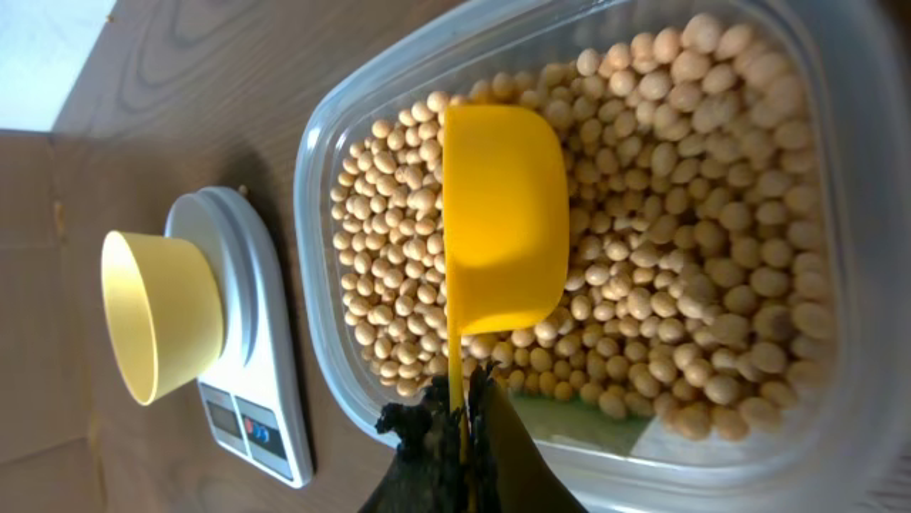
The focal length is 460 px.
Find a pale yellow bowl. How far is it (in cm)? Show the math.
Pixel: (162, 304)
Opposite edges: (148, 235), (178, 386)
Size in pixels = √((178 − 148)² + (386 − 235)²) = 154 px
Actual size ≈ 10.0 cm
Distance = focal length × actual size / size in pixels = 460 × 10.0 / 154 = 29.9 cm
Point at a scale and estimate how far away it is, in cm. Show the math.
Pixel: (248, 384)
Opposite edges: (208, 187), (270, 474)
Size in pixels = √((270 − 208)² + (474 − 187)²) = 294 px
Actual size ≈ 22.1 cm
Distance = focal length × actual size / size in pixels = 460 × 22.1 / 294 = 34.6 cm
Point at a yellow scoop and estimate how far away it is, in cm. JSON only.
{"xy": [504, 175], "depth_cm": 11.1}
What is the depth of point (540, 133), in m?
0.117
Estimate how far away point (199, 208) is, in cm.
32.4
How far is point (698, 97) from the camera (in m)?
0.100
